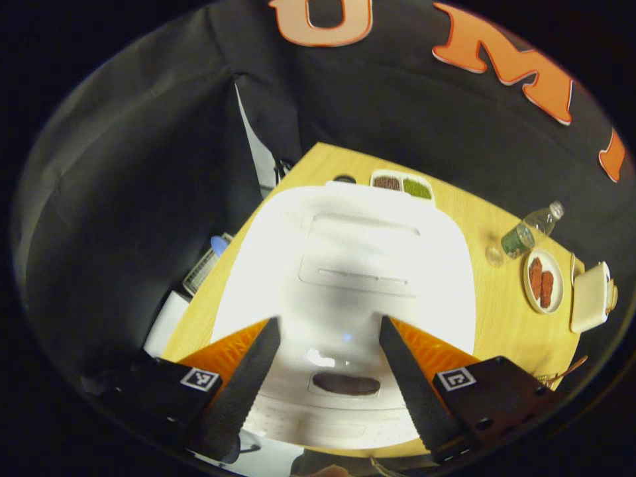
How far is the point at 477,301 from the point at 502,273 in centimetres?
11.6

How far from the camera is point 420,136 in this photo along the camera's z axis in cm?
47.6

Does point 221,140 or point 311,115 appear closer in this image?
point 311,115

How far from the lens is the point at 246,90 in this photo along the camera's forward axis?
0.622m

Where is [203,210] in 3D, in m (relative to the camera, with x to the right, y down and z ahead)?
(-0.510, -0.143, 0.834)

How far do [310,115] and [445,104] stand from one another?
1.553 feet

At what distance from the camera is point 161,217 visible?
0.604 metres

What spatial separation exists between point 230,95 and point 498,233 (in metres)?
1.064

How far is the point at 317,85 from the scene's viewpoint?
499mm

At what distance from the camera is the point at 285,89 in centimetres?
61.3

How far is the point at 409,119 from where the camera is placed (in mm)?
450

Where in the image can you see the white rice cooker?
[346, 278]

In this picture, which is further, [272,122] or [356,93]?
[272,122]

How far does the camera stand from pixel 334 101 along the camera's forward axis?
526mm

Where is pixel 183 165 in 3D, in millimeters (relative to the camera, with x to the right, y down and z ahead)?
(-486, -299, 606)

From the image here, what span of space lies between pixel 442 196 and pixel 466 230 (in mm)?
130

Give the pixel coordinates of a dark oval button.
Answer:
(346, 383)

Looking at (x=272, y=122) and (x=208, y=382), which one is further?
(x=272, y=122)

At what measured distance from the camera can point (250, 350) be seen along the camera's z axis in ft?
0.347
